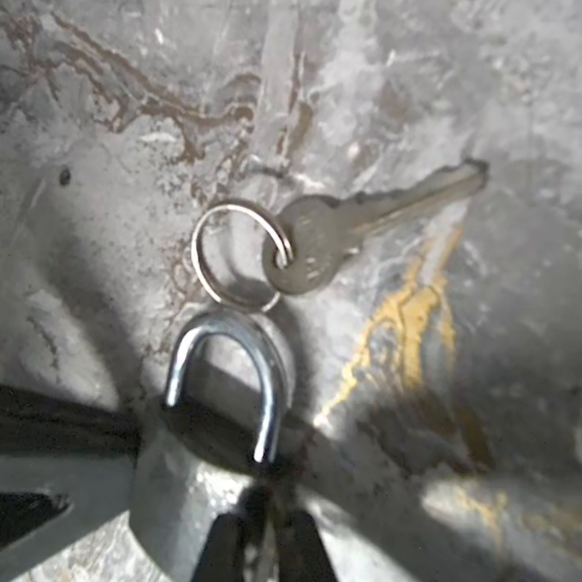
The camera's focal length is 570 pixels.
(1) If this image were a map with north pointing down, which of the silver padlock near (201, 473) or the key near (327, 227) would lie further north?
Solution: The silver padlock.
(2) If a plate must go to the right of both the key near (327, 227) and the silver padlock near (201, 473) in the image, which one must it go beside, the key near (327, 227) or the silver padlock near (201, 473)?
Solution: The key.
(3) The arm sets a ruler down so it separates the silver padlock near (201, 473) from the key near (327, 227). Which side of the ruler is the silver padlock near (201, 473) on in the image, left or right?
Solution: Left.
